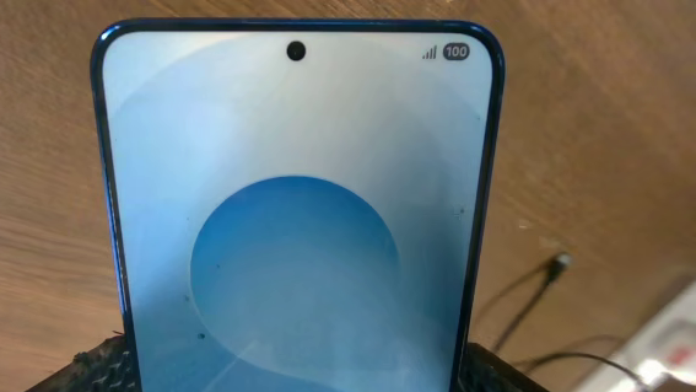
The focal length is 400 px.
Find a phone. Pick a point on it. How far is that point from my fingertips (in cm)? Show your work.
Where the fingertips would meet: at (300, 363), depth ≈ 9.5 cm
Phone: at (298, 133), depth ≈ 7.9 cm
Forward = object depth - fingertip depth = 7.9 - 9.5 = -1.6 cm
Right of the fingertips ≈ 0.0 cm
Down from the fingertips ≈ -5.1 cm
Straight-line distance = √(forward² + right² + down²) = √((-1.6)² + 0.0² + (-5.1)²) = 5.3 cm
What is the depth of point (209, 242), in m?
0.084
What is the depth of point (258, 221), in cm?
8.3
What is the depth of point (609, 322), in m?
0.412
